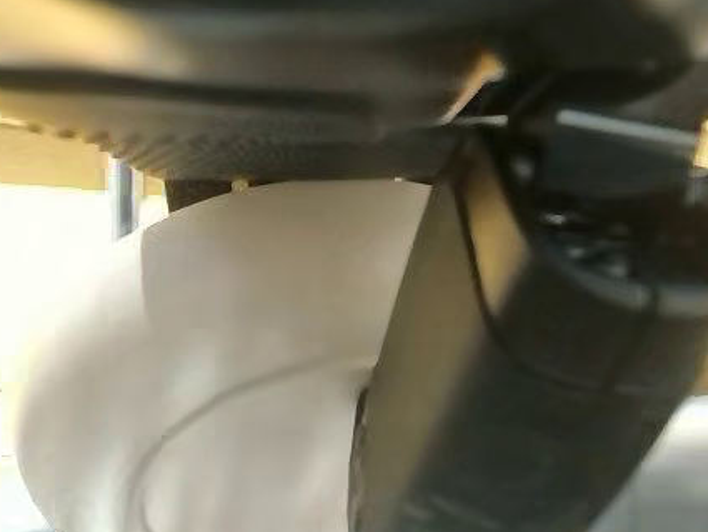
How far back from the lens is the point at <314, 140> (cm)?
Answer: Close to 7.2cm.
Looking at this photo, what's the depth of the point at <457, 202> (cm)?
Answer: It's about 6.2cm away.
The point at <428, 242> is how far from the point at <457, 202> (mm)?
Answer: The distance is about 7mm.
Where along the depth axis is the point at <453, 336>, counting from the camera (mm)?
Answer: It's 60mm away.
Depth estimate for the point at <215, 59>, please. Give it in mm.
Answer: 54mm, roughly.
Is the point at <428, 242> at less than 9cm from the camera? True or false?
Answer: True.
